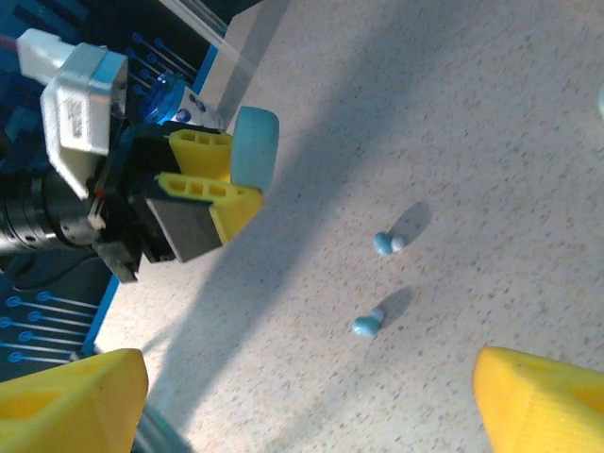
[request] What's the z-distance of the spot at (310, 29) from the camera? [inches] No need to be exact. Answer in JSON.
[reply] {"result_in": 21}
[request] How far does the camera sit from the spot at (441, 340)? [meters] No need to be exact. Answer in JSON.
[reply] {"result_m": 0.26}
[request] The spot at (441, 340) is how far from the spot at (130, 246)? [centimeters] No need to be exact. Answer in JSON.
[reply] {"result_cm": 22}
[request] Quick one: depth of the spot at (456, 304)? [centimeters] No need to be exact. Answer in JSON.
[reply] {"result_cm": 27}
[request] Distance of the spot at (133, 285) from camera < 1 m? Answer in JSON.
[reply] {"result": true}
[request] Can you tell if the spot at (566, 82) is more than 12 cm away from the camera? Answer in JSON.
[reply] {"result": true}
